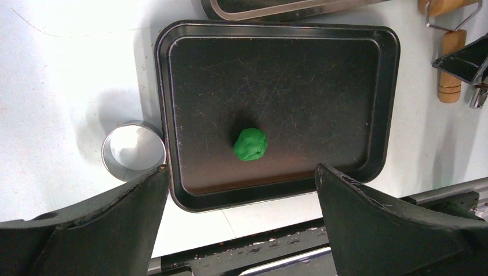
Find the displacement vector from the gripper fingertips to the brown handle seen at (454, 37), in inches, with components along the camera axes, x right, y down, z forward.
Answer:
(13.2, -7.0, 9.5)
